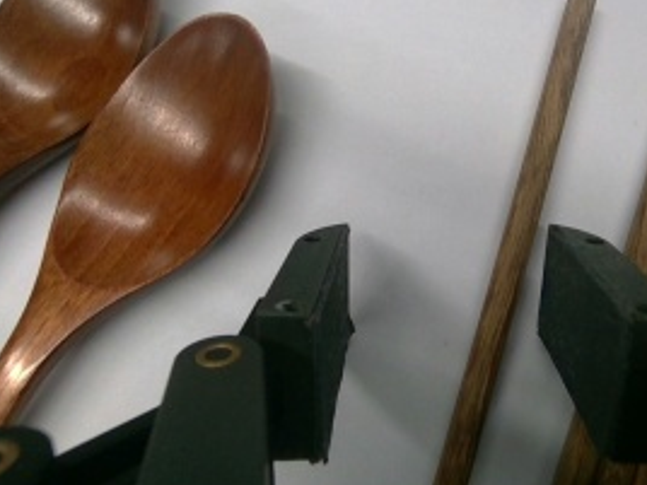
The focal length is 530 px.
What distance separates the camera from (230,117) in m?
0.117

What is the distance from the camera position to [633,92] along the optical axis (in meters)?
0.120

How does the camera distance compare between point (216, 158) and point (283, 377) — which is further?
point (216, 158)

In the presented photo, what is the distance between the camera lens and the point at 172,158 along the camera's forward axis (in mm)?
119

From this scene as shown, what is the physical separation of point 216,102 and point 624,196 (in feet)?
0.311

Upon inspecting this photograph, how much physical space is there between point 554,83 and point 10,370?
0.440 ft

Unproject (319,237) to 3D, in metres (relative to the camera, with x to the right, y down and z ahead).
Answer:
(0.000, -0.001, 0.092)

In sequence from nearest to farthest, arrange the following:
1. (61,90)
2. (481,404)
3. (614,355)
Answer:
1. (614,355)
2. (481,404)
3. (61,90)

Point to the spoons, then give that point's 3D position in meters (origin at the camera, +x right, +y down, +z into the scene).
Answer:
(126, 179), at (-0.042, -0.014, 0.121)

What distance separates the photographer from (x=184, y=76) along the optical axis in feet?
0.401

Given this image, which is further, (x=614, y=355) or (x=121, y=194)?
(x=121, y=194)

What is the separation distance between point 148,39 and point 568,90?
10.4 centimetres

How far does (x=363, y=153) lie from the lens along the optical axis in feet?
0.417

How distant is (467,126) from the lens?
4.91 inches

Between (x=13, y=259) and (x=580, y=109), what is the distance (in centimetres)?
14.0

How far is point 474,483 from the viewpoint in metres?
0.101

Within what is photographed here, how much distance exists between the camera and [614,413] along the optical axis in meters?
0.065

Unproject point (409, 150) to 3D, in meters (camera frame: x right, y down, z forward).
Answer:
(0.021, -0.022, 0.125)
